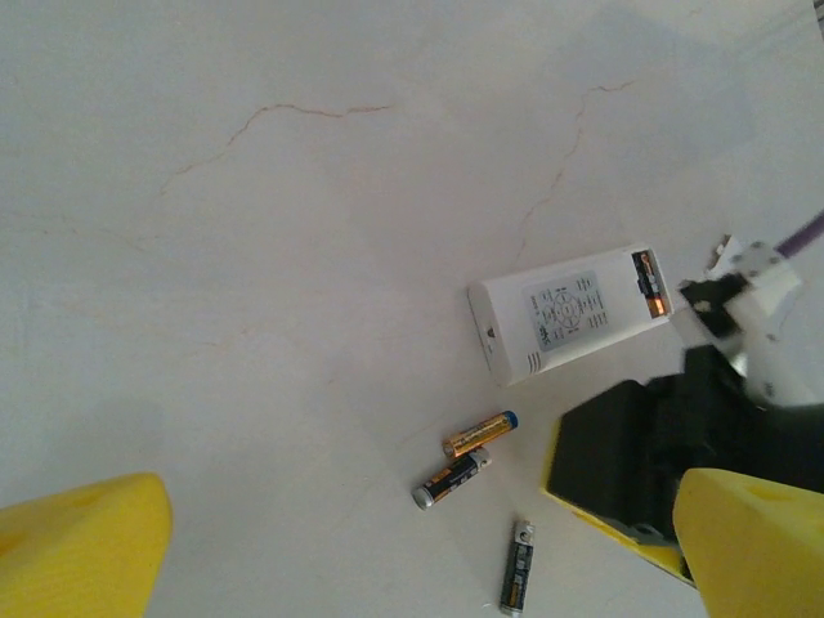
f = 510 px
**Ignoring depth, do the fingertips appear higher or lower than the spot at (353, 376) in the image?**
Lower.

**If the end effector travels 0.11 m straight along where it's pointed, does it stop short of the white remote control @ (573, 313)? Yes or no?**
Yes.

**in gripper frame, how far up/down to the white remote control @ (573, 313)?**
0.052 m down.

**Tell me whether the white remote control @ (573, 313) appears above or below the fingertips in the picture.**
Above.

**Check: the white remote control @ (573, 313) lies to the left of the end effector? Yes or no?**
No.

